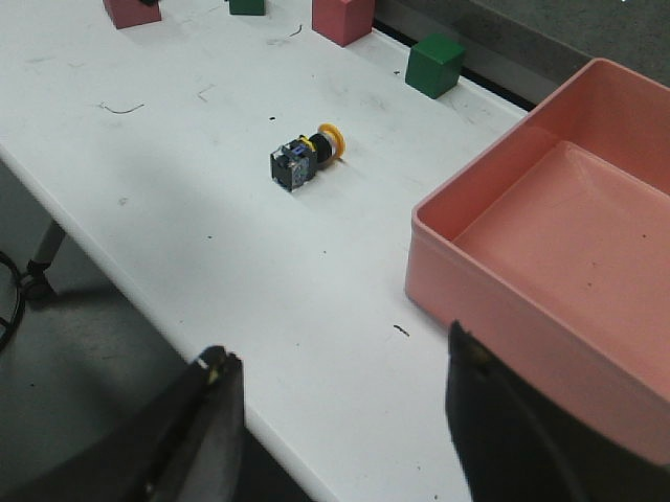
What's the depth of the surface at x=623, y=176 in this frame?
Options: 560 mm | 240 mm | 157 mm | 366 mm
560 mm
Tell me if the surface at x=342, y=393 is beyond 200 mm from the camera.
Options: Yes | No
Yes
Figure out whether the surface at x=667, y=185 or the surface at x=361, y=85 is nearer the camera.
Options: the surface at x=667, y=185 | the surface at x=361, y=85
the surface at x=667, y=185
Which is at a greater distance from the camera, the surface at x=25, y=252 or the surface at x=215, y=472?
Options: the surface at x=215, y=472 | the surface at x=25, y=252
the surface at x=25, y=252
